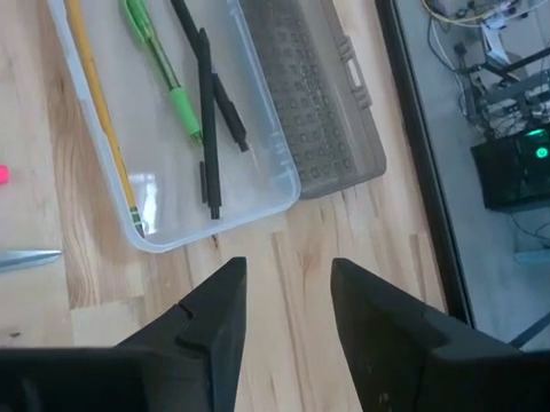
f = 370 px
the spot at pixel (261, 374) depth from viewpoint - 0.3 m
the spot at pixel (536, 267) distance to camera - 2.8 m
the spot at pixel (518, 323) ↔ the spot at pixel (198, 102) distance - 2.9 m
